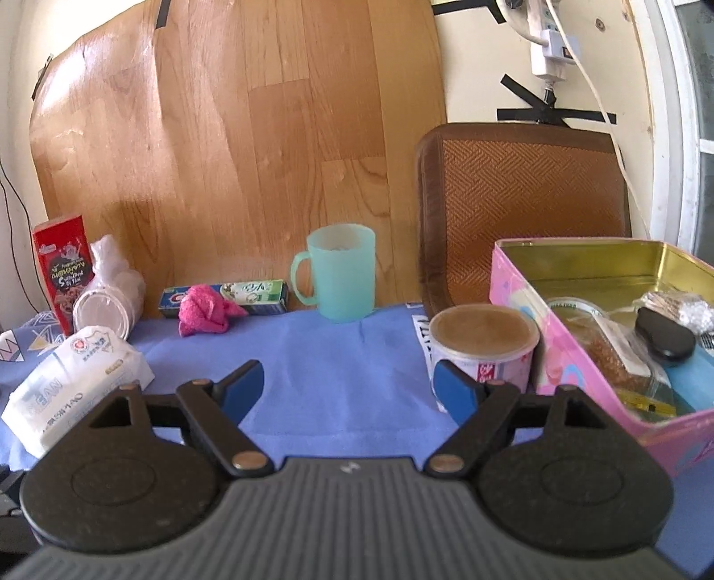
What's the camera's distance to the spot at [303, 241]?
Options: 18 in | 12 in

18 in

farther from camera: the pink biscuit tin @ [559, 355] or the cloth @ [205, 310]?
Options: the cloth | the pink biscuit tin

the cloth

For this image, is the small tub @ [484, 350] less than 20 in away from the camera?
Options: Yes | No

Yes

So how far is the pink biscuit tin @ [559, 355] from the mint green mug @ [341, 272]?
Options: 9 in | 14 in

9 in

